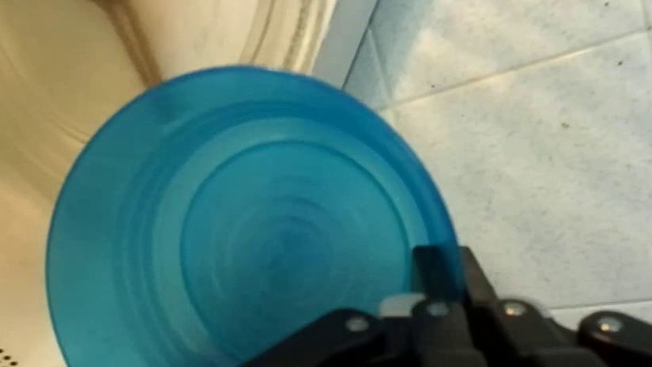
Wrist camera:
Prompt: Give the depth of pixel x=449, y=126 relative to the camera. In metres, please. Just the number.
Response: 0.267

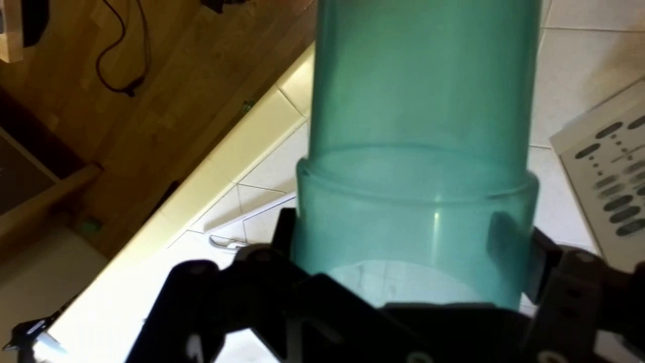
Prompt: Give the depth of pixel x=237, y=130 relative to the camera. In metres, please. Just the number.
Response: 0.464

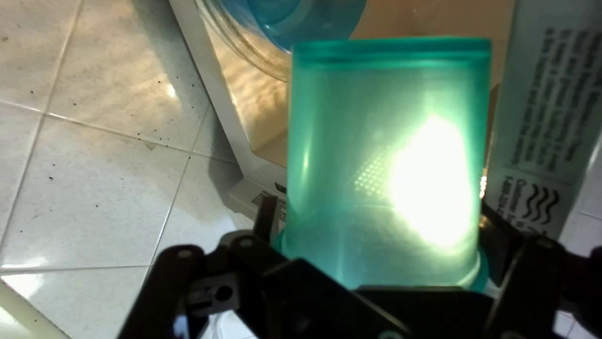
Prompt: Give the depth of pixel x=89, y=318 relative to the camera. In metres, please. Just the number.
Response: 0.285

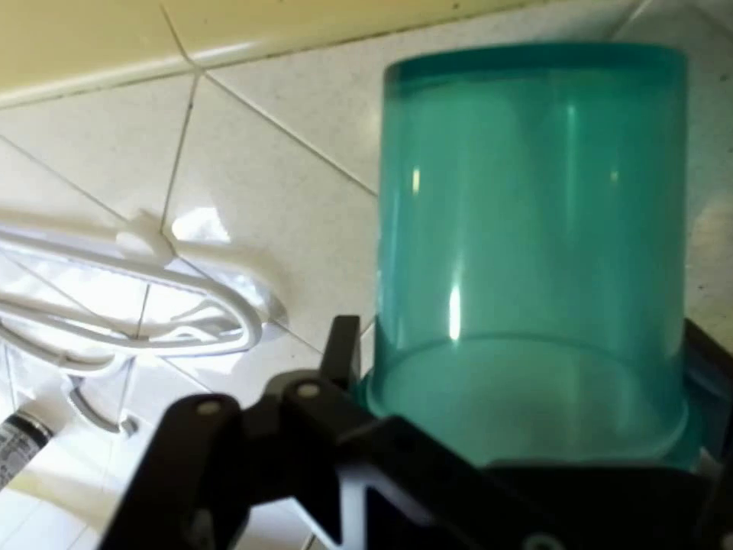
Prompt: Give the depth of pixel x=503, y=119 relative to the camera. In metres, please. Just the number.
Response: 0.120

